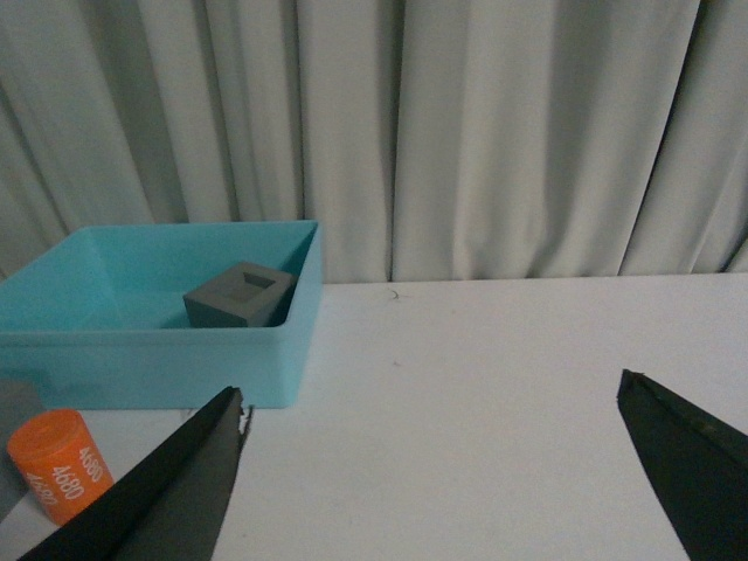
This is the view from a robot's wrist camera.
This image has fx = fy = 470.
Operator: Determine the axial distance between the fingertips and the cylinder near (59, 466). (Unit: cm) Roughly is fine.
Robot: 14 cm
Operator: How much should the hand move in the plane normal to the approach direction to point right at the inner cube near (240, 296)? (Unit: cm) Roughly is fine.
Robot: left: 15 cm, down: 19 cm
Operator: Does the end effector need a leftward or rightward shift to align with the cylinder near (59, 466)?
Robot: left
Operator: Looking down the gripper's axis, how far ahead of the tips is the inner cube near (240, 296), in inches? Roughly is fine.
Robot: 14 in
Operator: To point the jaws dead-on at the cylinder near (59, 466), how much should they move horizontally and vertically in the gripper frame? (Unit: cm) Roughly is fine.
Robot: left: 23 cm, down: 20 cm
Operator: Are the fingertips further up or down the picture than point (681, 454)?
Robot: up
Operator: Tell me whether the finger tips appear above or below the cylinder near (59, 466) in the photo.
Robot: above
